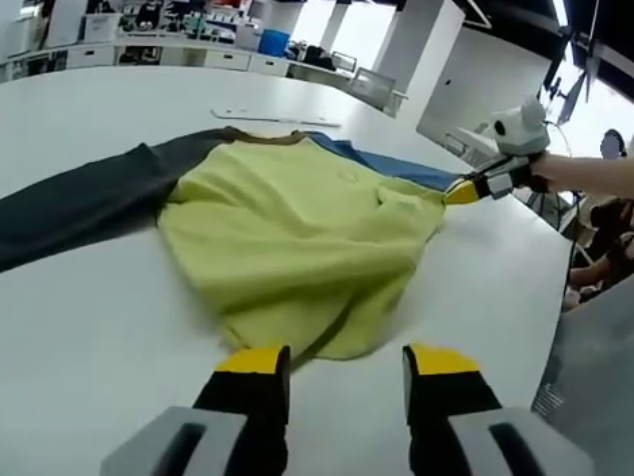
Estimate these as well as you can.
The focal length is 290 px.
Prompt: Which sits closer to the camera, point [335, 245] or point [277, 310], in this frame?
Response: Point [277, 310] is nearer.

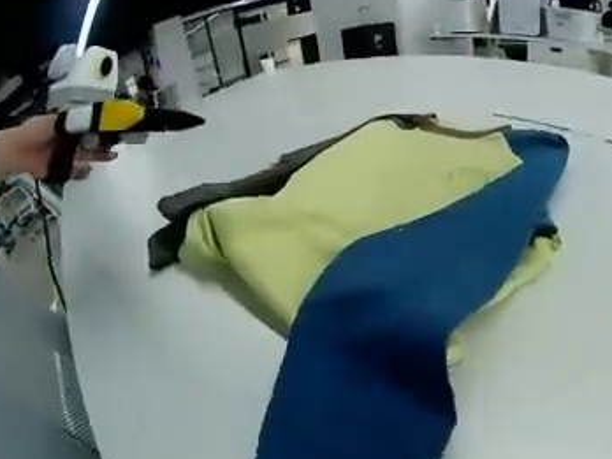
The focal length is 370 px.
Prompt: Which sits closer to the camera, point [329, 155] or point [458, 438], in this frame?
Response: Point [458, 438] is nearer.

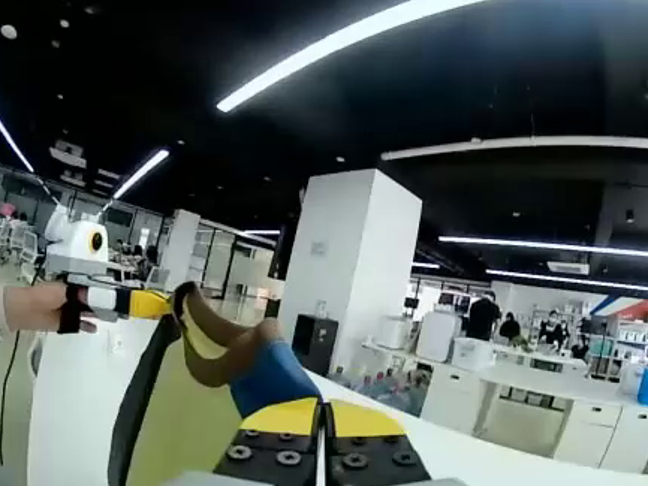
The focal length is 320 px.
Prompt: Which sits closer to the camera, point [431, 126] or point [476, 483], in this frame?
Response: Point [476, 483] is nearer.

